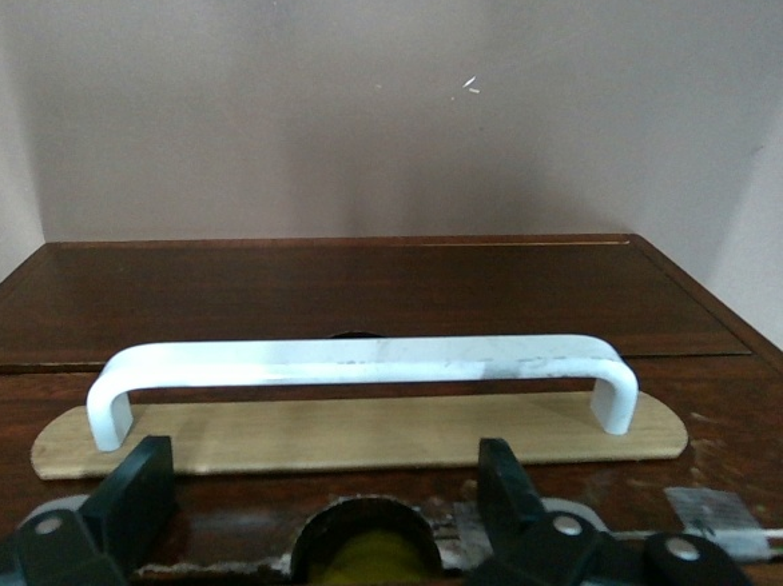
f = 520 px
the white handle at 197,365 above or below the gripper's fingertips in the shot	Above.
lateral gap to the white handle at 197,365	Left 3.6 centimetres.
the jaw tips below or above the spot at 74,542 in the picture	Above.
